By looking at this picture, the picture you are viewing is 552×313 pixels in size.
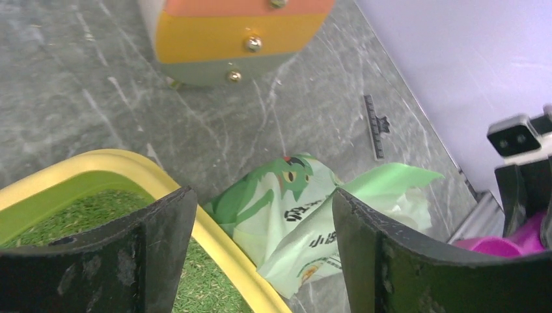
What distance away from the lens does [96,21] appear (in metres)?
0.420

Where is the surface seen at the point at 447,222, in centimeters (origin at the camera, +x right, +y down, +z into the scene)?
(37.9, 14.2, 61.3)

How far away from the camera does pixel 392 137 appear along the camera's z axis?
0.619 meters

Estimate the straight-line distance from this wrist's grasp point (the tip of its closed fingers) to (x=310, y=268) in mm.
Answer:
144

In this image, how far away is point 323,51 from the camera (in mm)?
608

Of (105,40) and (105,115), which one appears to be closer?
(105,115)

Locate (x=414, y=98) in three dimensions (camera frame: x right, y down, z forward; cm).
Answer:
(35.0, -15.0, 69.9)

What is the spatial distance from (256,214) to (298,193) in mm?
66

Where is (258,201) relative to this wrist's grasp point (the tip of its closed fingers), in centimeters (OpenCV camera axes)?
(-1.3, 3.1, 16.2)

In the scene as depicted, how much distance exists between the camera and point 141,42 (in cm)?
44.0

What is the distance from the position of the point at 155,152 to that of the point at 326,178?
24.5cm

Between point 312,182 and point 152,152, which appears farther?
point 152,152

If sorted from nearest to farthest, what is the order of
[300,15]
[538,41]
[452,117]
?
[300,15]
[538,41]
[452,117]

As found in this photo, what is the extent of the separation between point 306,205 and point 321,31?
45.5 centimetres

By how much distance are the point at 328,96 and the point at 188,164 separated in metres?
0.317

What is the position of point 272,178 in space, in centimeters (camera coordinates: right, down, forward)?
(-0.3, 2.3, 32.0)

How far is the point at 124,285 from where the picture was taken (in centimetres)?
7.8

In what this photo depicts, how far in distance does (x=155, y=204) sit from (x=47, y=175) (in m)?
0.174

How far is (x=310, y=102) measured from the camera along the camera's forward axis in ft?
1.800

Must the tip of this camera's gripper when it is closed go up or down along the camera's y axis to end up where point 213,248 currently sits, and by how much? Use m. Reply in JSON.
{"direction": "down", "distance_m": 0.066}

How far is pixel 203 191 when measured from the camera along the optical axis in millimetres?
413

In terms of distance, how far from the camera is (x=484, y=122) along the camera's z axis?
648 mm

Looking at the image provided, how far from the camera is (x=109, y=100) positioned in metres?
0.395

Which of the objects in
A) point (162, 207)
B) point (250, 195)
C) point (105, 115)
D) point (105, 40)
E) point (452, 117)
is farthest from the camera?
point (452, 117)

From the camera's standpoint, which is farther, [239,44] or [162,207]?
[239,44]

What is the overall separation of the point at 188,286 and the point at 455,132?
2.333 ft

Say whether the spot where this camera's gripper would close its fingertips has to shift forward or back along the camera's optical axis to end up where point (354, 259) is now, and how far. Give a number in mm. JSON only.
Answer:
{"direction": "back", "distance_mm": 42}
